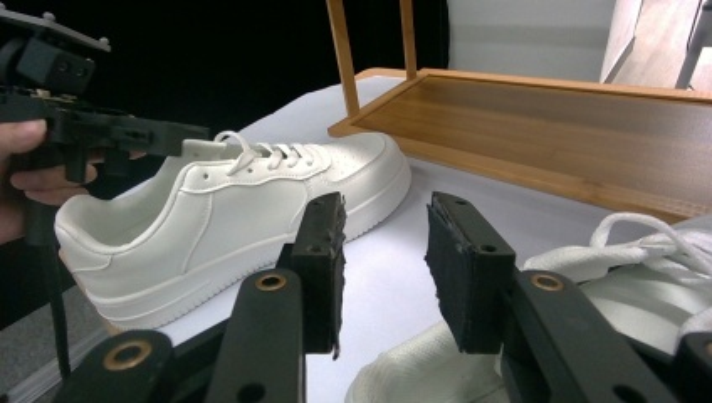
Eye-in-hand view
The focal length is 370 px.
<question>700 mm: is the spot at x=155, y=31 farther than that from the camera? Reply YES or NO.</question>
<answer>YES</answer>
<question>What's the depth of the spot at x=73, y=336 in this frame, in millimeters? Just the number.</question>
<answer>1119</answer>
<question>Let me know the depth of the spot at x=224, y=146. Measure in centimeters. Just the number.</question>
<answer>28.7</answer>
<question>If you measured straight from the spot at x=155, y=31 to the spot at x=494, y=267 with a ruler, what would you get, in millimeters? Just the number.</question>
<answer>1268</answer>
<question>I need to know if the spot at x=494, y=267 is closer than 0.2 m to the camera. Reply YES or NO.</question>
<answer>YES</answer>
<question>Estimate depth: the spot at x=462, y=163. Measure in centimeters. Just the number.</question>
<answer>36.1</answer>
